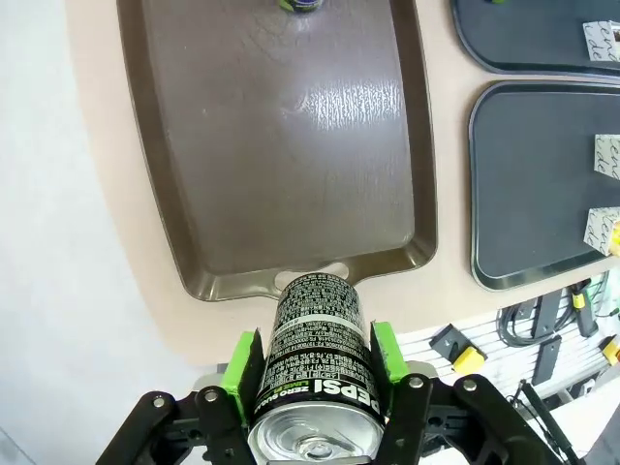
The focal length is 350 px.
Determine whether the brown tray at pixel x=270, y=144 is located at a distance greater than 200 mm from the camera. yes
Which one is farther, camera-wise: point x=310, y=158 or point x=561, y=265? Point x=561, y=265 is further away.
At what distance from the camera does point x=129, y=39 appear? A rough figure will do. About 277 mm from the camera.
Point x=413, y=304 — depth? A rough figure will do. Depth: 429 mm.
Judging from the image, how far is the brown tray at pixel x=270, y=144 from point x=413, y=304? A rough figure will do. I'd say 261 mm.
